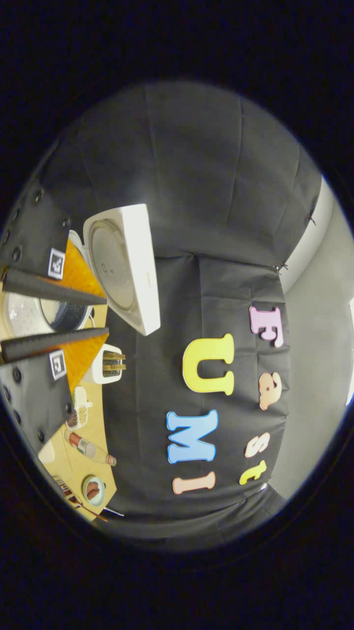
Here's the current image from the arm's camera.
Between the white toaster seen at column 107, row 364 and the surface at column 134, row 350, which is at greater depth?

the surface at column 134, row 350

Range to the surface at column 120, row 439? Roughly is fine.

~62 cm

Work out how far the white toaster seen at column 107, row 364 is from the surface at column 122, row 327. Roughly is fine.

~37 cm

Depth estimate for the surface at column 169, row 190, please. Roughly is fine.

~59 cm

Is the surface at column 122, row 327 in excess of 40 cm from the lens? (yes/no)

yes

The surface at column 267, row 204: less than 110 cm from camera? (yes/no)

yes

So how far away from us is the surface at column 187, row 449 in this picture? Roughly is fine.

~63 cm

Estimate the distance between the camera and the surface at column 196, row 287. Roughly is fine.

~95 cm

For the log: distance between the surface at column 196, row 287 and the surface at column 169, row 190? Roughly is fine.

~59 cm

